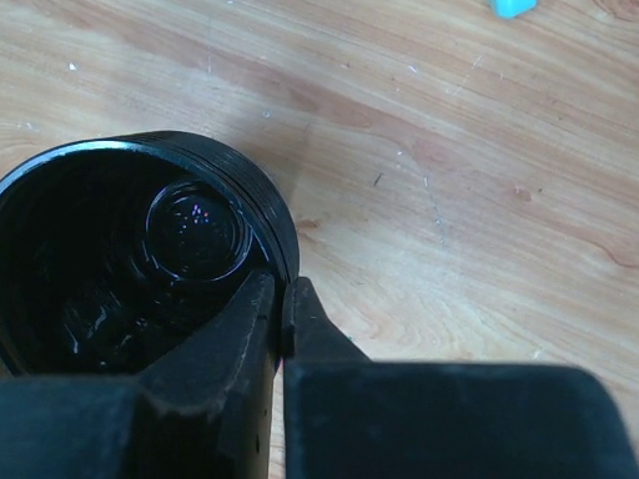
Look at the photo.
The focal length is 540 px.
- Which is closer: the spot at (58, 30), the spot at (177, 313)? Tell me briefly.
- The spot at (177, 313) is nearer.
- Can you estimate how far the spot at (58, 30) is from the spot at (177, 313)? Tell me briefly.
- I get 166 millimeters.
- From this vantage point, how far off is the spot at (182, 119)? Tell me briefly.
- It's roughly 270 millimeters from the lens.
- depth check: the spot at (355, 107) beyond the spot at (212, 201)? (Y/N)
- Y
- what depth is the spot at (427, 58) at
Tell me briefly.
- It's roughly 254 millimeters from the lens.
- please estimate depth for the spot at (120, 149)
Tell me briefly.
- I'd estimate 138 millimeters.
